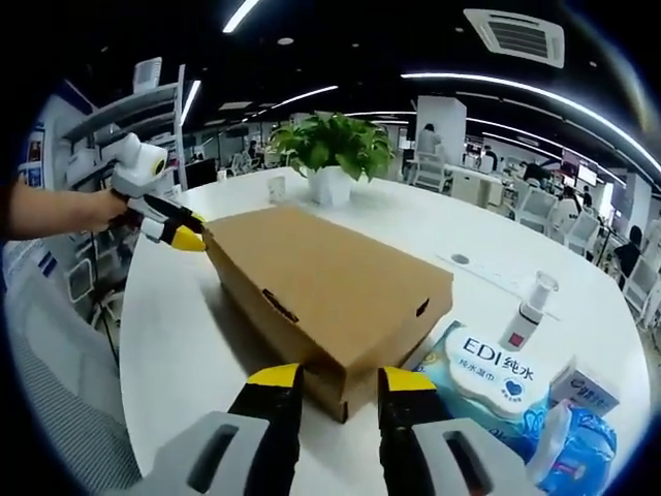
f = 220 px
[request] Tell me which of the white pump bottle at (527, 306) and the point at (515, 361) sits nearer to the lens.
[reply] That would be the point at (515, 361).
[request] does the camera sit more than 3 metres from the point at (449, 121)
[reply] yep
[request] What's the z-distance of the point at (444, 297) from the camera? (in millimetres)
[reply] About 167 millimetres.
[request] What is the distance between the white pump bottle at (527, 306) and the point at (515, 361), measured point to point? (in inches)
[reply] About 2 inches.
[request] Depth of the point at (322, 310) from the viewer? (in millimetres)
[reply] Approximately 125 millimetres.
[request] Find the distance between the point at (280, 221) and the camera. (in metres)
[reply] The camera is 0.26 metres from the point at (280, 221).
